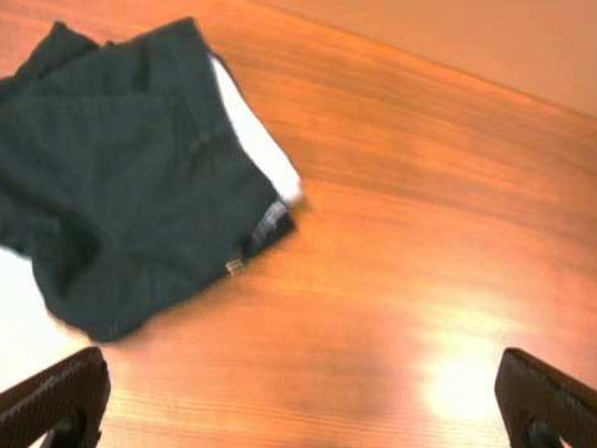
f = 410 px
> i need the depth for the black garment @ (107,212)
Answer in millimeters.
Roughly 368 mm.
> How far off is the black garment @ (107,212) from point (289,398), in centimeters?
26.4 cm or so.
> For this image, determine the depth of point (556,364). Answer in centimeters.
Its depth is about 53.4 cm.
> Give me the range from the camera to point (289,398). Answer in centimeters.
Its depth is about 43.0 cm.
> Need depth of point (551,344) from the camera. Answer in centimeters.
Maybe 54.0 cm.
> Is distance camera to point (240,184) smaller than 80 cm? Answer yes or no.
Yes
